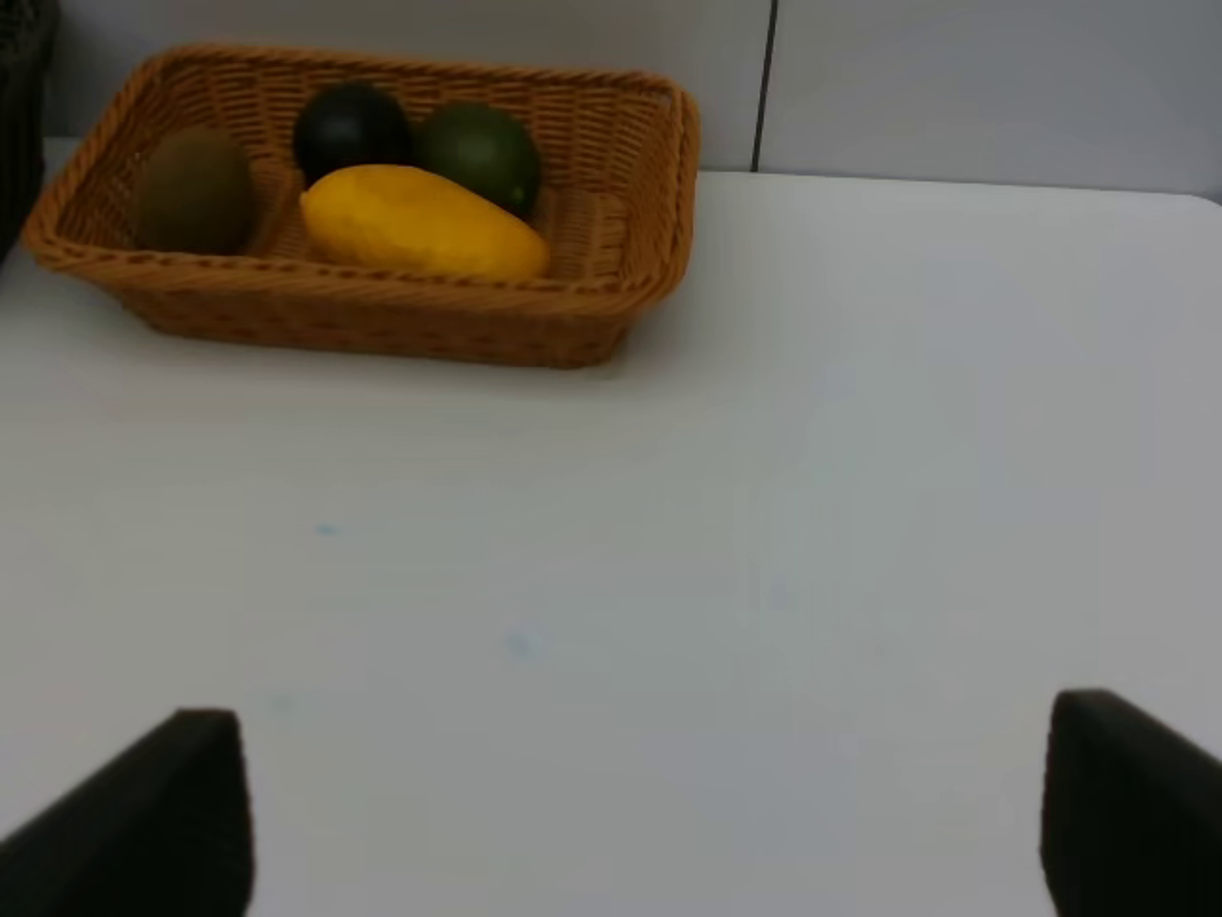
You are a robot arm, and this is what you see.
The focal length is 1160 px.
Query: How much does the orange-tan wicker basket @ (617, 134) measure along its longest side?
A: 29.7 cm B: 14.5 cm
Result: A: 29.7 cm
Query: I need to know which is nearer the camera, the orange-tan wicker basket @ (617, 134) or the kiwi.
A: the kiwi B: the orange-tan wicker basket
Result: A: the kiwi
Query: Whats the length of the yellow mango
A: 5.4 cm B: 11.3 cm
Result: B: 11.3 cm
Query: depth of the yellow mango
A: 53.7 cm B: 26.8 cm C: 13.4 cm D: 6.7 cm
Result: A: 53.7 cm
